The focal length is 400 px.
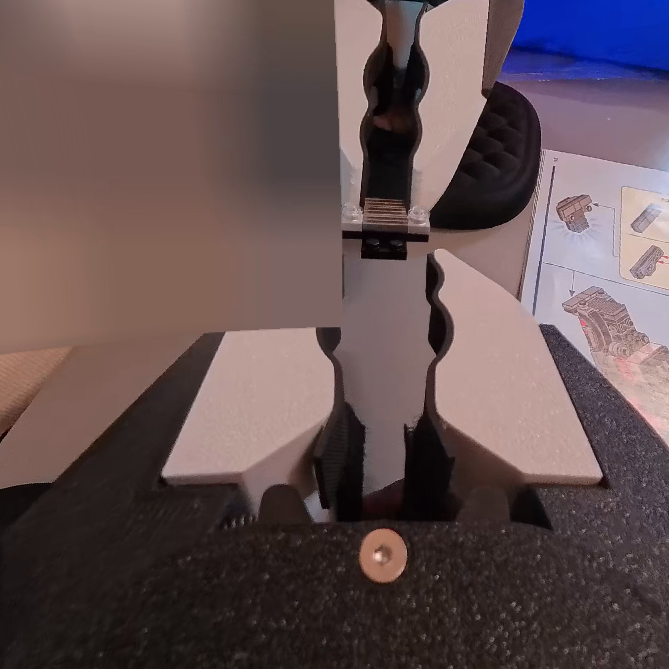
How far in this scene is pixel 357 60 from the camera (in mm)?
140

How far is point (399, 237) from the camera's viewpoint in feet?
0.453

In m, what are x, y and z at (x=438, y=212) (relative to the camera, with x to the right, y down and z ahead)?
(0.057, -0.066, 0.201)

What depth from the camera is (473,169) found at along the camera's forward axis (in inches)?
7.91

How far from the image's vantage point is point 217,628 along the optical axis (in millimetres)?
51

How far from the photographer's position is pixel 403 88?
0.183 metres

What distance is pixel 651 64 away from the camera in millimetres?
239

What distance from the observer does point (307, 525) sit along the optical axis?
2.30 inches

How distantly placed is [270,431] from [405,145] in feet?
0.652

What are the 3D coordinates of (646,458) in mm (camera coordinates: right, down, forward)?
(52, 20, 63)

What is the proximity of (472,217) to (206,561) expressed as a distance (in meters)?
0.191

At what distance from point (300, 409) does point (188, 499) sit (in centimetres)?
2.1

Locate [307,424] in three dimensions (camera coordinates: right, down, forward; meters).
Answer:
(-0.004, 0.015, 0.075)

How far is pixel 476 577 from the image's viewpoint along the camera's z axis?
51 millimetres

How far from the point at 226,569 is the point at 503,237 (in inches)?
7.77

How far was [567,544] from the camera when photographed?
5.2 centimetres
